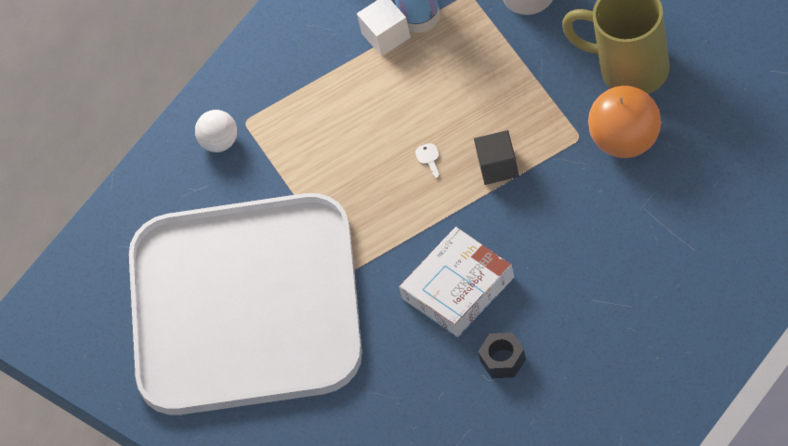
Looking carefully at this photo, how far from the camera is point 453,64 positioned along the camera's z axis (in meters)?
3.574

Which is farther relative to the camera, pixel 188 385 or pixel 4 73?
pixel 4 73

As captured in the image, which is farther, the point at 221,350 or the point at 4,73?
the point at 4,73

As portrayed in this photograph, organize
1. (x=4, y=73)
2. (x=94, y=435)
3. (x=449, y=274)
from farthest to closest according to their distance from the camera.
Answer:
(x=94, y=435) → (x=4, y=73) → (x=449, y=274)

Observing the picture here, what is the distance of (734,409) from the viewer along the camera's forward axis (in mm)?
2965

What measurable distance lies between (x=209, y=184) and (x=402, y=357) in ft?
0.961

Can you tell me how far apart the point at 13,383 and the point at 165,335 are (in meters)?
0.781

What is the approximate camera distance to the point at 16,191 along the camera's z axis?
3987 millimetres

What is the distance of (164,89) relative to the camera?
4.161m

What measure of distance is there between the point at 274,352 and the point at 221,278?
0.105 m

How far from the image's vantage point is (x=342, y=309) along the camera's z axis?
3435mm

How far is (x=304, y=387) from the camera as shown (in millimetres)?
3382

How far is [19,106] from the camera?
3907mm

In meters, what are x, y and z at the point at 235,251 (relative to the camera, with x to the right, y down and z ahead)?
(-0.158, 0.028, 3.487)

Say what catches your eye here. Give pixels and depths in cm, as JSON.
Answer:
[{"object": "mug", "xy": [625, 42], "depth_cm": 344.1}, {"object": "tray", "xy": [243, 304], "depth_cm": 345.4}]

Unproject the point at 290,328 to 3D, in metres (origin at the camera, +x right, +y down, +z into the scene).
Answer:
(-0.102, 0.104, 3.432)

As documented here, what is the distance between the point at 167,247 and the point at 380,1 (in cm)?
34.0

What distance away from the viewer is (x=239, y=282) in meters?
3.467
